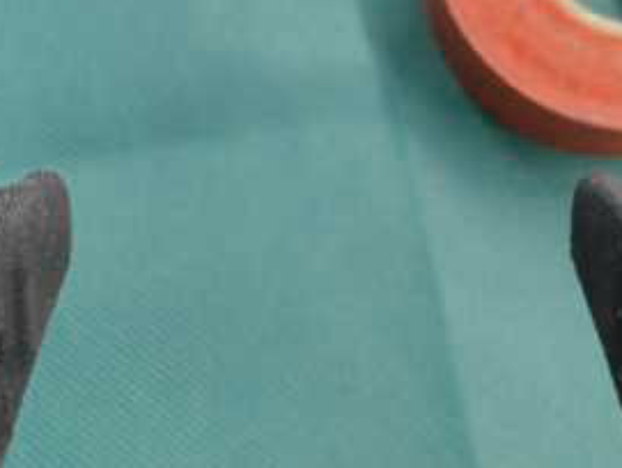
> I need the actual distance from the point at <407, 102> to the point at <476, 19>, not the on-screen one. (in meters)
My estimate is 0.023 m.
> Can you tell how far the point at <407, 102> is from the camera? (in meters)
Estimated at 0.285 m.
> how far away is the point at <127, 398> from the camera in this shot
(in meters)
The camera is 0.267 m from the point at <127, 398>.
> The point at <414, 368> is how far from the camera? (in meters)
0.272 m.
> what depth is the point at <372, 83> at
(in meters)
The depth is 0.285 m.
> Camera-to-point at <476, 19> range? (in meters)
About 0.271 m.
